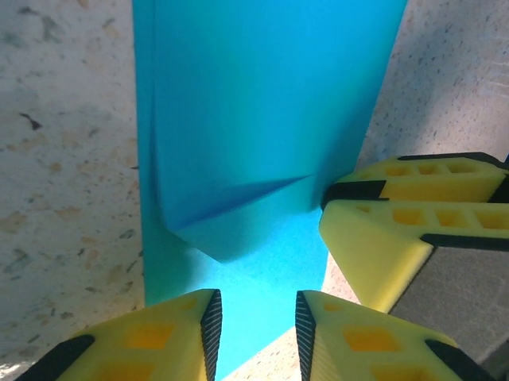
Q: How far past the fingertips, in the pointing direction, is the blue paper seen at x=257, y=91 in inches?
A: Still 0.7 inches.
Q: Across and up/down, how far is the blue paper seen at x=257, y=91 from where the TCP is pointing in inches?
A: Move the gripper 0.0 inches to the left and 2.3 inches up.
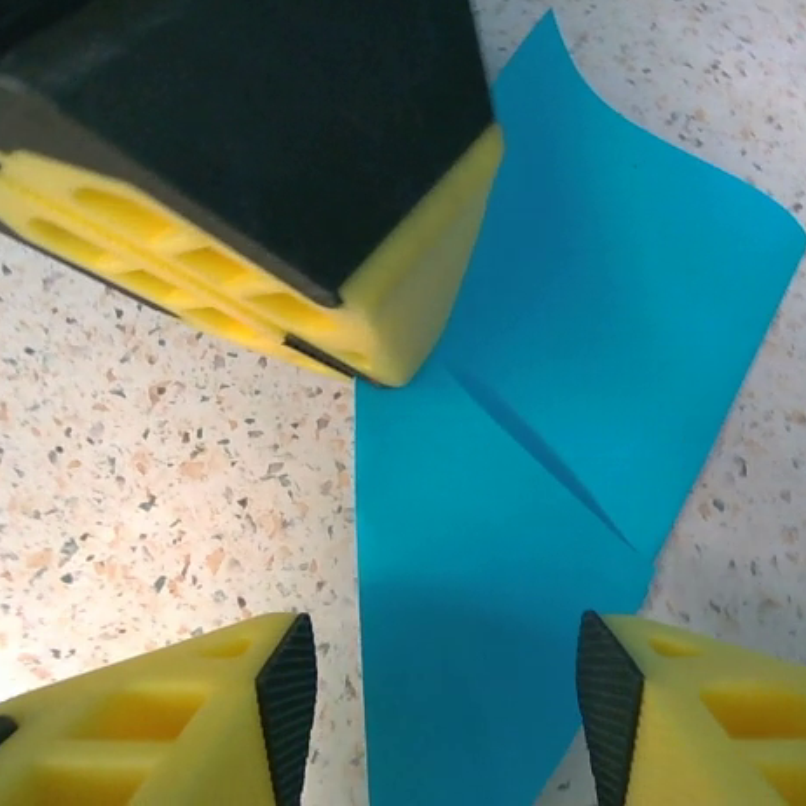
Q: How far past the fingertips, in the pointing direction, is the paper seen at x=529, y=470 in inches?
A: Still 2.1 inches.
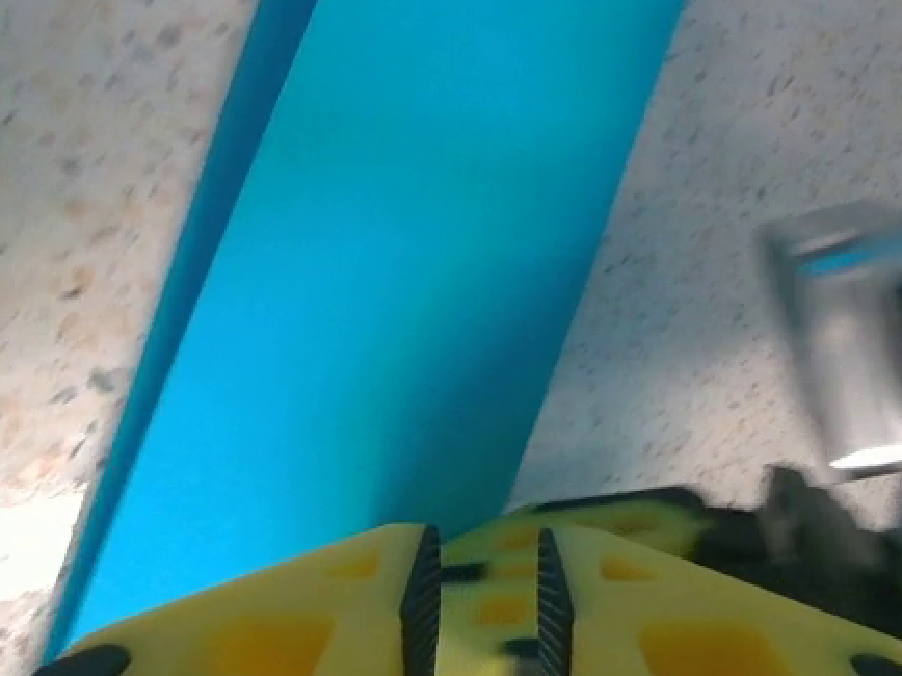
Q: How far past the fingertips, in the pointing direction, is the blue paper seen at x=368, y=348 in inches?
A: Still 2.8 inches.
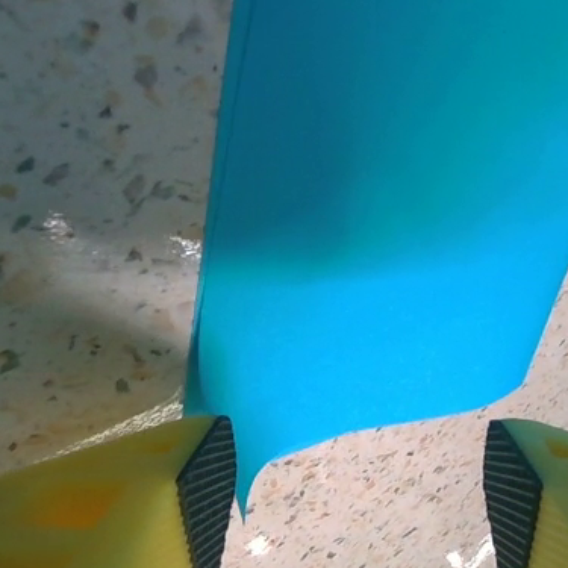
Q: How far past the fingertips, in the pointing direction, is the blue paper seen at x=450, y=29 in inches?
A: Still 1.0 inches.
